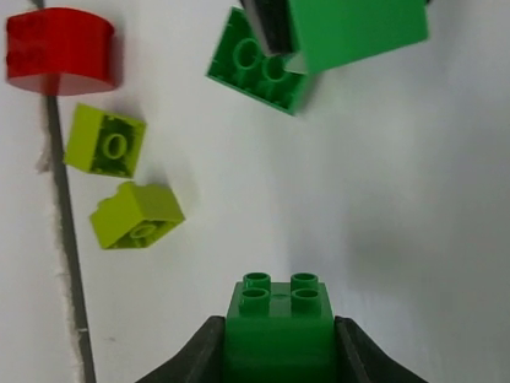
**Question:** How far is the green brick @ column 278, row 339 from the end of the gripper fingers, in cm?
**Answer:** Approximately 1.4 centimetres.

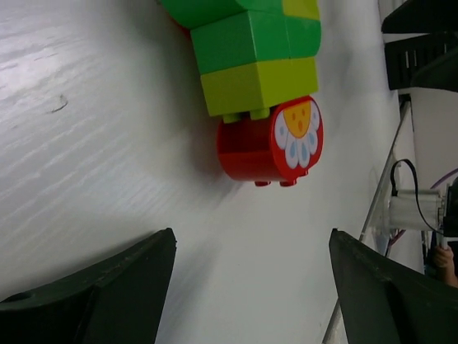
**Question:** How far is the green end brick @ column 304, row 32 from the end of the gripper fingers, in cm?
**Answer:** Approximately 11.1 centimetres.

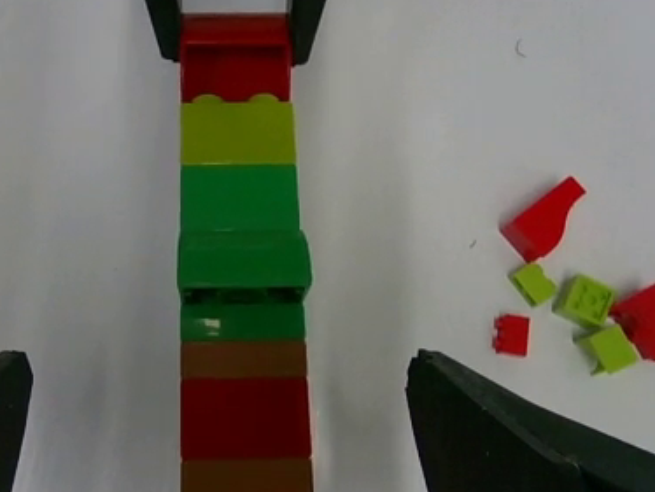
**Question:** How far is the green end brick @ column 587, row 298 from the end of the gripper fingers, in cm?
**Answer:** Approximately 19.0 centimetres.

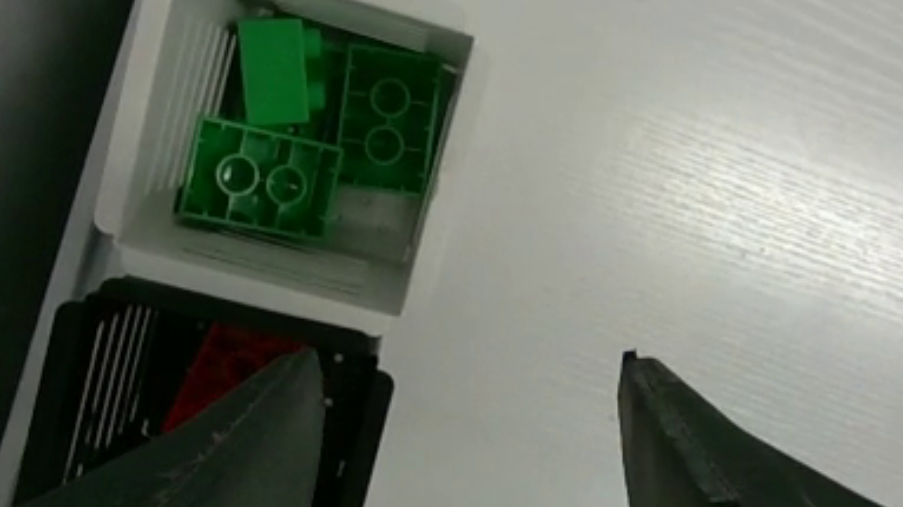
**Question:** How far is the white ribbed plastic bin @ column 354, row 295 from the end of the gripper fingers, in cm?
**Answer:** Approximately 10.3 centimetres.

